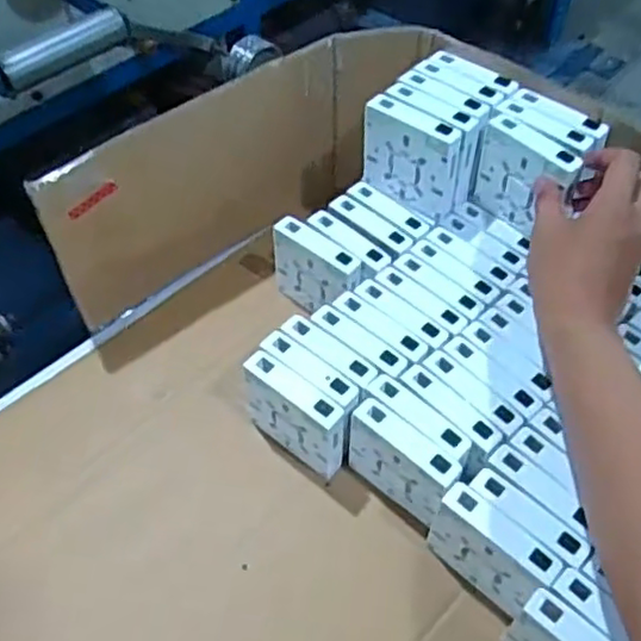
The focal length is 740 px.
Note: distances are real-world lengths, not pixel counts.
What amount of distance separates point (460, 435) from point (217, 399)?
0.225 meters

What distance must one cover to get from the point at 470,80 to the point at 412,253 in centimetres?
15.8

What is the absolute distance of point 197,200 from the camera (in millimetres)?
687

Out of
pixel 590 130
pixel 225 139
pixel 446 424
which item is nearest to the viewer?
pixel 446 424

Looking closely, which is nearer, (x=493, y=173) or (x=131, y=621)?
(x=131, y=621)

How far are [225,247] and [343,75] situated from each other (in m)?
0.204

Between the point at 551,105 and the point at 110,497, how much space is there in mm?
485

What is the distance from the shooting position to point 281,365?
22.11 inches

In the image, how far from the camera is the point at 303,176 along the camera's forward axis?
763 millimetres

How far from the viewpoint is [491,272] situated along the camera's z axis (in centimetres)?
61.6

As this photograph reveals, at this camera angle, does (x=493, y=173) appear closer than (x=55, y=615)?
No

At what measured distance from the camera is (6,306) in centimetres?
146.5

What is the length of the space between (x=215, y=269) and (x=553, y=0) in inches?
67.80

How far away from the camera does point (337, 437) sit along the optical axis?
558 mm

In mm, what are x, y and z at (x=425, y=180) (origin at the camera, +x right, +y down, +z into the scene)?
(90, -119, 624)

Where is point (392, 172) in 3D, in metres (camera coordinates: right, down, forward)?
(0.064, -0.131, 0.648)

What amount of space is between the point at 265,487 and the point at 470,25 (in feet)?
6.245

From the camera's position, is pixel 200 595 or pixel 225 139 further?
pixel 225 139

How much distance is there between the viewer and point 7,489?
1.963ft

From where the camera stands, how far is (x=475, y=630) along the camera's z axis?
20.75 inches

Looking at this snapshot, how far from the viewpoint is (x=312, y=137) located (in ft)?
2.397

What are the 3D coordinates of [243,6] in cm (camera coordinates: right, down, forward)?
(-15.9, -65.1, 153.0)

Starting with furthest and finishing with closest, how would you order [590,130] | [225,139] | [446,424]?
[225,139] → [590,130] → [446,424]
